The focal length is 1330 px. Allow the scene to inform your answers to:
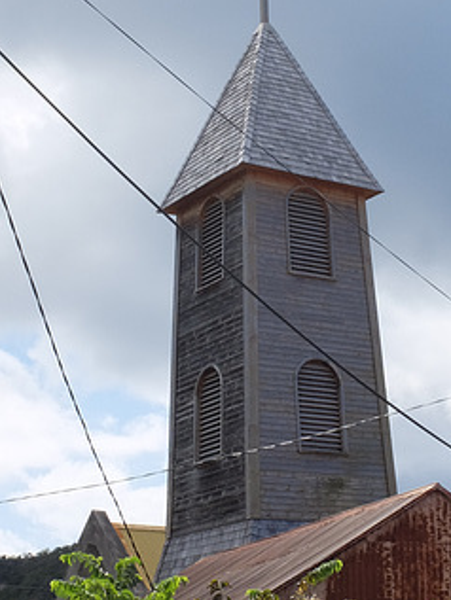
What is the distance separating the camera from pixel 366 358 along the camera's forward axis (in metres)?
30.3

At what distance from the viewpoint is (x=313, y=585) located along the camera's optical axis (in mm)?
17029

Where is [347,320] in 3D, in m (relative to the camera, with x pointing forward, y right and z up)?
(30.35, 2.80, -0.48)

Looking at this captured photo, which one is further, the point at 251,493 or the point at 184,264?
the point at 184,264

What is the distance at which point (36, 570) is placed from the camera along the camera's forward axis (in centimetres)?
5503

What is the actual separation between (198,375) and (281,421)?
300 cm

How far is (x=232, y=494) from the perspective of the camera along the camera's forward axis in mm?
28302

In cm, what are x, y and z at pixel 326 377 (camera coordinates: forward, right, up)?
(2964, 227, -174)

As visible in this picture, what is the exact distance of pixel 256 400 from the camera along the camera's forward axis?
92.8 feet

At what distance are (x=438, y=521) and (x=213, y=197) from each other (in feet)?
46.8

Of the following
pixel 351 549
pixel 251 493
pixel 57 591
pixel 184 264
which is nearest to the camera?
pixel 57 591

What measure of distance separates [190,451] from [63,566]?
21795mm

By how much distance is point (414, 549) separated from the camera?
18.6 m

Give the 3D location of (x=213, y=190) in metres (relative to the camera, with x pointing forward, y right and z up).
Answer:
(31.56, -0.28, 2.59)

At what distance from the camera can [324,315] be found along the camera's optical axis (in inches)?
1181

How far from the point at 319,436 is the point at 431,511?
9.96m

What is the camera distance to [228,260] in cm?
3025

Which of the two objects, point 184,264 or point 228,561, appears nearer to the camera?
point 228,561

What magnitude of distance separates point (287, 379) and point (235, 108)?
7.48 m

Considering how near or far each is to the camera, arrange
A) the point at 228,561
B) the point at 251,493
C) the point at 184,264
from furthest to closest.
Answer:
the point at 184,264
the point at 251,493
the point at 228,561

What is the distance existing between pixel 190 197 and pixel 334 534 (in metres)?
14.5

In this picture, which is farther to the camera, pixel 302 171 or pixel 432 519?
pixel 302 171

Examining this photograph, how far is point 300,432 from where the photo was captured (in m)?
28.6
